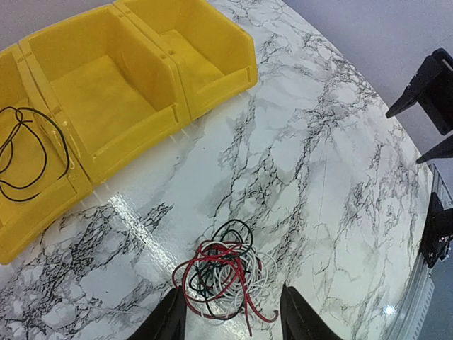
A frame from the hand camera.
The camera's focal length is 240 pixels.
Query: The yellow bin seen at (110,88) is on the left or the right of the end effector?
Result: Left
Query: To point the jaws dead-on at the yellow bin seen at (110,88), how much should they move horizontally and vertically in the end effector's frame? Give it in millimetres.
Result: 150 millimetres left, 77 millimetres up
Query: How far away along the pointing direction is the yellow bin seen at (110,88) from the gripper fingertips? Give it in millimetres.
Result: 215 millimetres
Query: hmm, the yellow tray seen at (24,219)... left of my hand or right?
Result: Left
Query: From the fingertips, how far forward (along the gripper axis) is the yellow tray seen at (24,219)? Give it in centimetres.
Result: 5 centimetres
